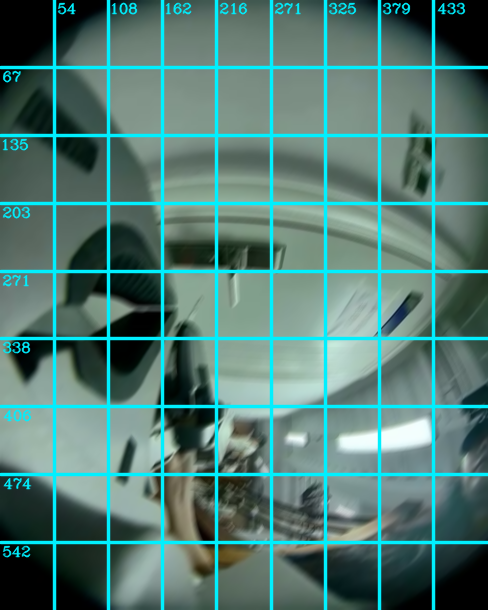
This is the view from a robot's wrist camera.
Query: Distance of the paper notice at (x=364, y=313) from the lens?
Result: approx. 49.3 cm
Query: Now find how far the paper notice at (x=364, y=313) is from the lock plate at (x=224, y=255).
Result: approx. 58.1 cm
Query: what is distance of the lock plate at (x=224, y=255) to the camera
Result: approx. 37.5 cm
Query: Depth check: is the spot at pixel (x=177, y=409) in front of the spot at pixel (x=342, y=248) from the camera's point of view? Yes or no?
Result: yes
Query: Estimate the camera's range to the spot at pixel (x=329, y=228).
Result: approx. 31.0 cm
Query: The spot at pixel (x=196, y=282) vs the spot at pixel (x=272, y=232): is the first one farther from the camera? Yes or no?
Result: yes
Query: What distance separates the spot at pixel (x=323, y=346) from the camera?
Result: approx. 67.4 cm
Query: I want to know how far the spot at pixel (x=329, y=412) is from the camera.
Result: approx. 190.2 cm
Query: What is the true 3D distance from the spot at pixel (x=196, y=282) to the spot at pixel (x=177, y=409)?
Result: approx. 38.0 cm
